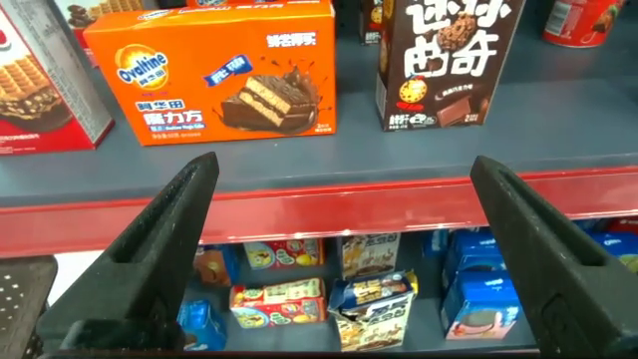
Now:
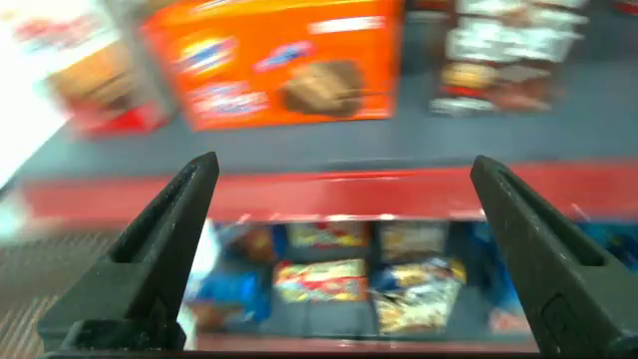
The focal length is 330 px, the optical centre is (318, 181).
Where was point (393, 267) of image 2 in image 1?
[352, 284]
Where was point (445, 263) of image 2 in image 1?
[401, 277]
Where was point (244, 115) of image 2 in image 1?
[190, 130]
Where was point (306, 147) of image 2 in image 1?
[255, 162]
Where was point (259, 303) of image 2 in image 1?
[212, 333]
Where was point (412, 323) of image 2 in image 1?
[372, 341]
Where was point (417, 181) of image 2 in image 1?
[367, 194]
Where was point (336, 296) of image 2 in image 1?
[295, 319]
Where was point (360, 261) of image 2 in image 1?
[317, 281]
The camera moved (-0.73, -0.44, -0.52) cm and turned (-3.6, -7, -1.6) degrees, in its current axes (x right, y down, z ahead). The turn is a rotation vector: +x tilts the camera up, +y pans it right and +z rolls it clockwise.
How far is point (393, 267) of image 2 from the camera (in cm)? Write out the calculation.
Match in image 1: (352, 284)
Lens distortion: small
Corrected for the turn = (352, 284) rotated by (3.6, 7, 1.6) degrees = (390, 265)
Shift in x = 390 − 393 = -3 px, too small to triangulate
Estimated depth ≈ 45.4 cm
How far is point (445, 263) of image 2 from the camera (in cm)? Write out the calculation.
Match in image 1: (401, 277)
Lens distortion: small
Corrected for the turn = (401, 277) rotated by (3.6, 7, 1.6) degrees = (441, 261)
Shift in x = 441 − 445 = -4 px, too small to triangulate
Estimated depth ≈ 45.0 cm
